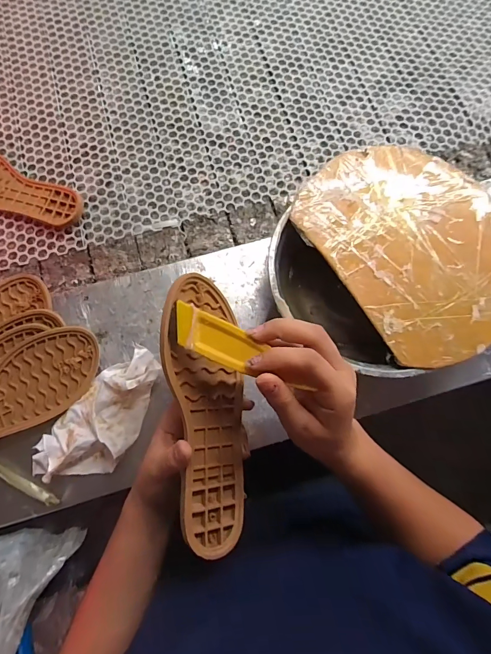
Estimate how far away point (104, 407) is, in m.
0.35
